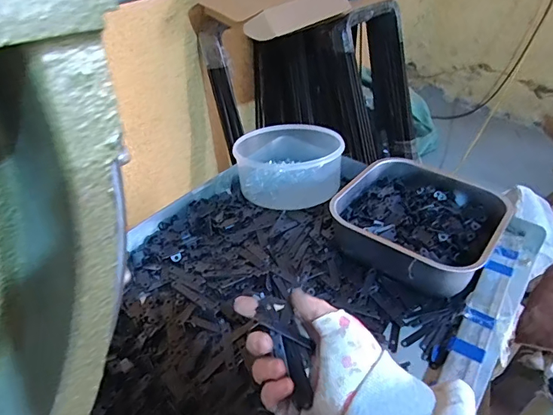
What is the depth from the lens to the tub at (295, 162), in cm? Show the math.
Edge pixels: (232, 150), (344, 150)
Physical size across the view ~ 15.9 cm
Apparent size = 344 - 232 = 112 px
Focal length ~ 450 px
Distance = focal length * physical size / apparent size = 450 * 15.9 / 112 = 63.9 cm
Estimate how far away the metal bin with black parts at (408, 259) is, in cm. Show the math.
Edge pixels: (343, 187), (488, 259)
Physical size across the view ~ 19.5 cm
Apparent size = sqrt((488 - 343)**2 + (259 - 187)**2) = 162 px
Distance = focal length * physical size / apparent size = 450 * 19.5 / 162 = 54.2 cm
